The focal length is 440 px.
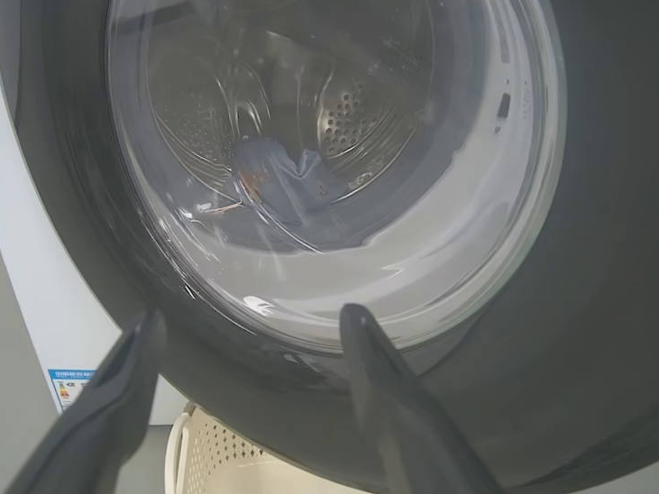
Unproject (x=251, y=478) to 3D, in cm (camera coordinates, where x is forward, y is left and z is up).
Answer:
(55.9, 9.8, -29.6)

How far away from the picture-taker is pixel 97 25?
30.1 cm

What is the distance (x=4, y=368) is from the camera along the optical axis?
24.54 inches

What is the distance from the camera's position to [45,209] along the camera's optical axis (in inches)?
13.93

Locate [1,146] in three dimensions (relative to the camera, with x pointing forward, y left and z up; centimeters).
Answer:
(34.7, 28.5, 8.8)

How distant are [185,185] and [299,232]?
13.6cm

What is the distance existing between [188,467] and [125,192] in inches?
11.52

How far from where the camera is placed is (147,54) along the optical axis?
33.5 centimetres

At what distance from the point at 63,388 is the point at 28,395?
146mm

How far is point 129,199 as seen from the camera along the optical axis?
1.199ft

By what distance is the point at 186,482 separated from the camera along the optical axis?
434 millimetres

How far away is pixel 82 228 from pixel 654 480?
2.446 feet

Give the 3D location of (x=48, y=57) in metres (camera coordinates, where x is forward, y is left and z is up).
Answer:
(0.297, 0.206, 0.141)

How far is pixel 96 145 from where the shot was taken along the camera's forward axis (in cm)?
34.4

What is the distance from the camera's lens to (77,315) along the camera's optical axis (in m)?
0.45

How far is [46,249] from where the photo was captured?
400 mm

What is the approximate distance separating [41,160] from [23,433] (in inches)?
16.21

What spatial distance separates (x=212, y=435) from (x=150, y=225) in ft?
0.95
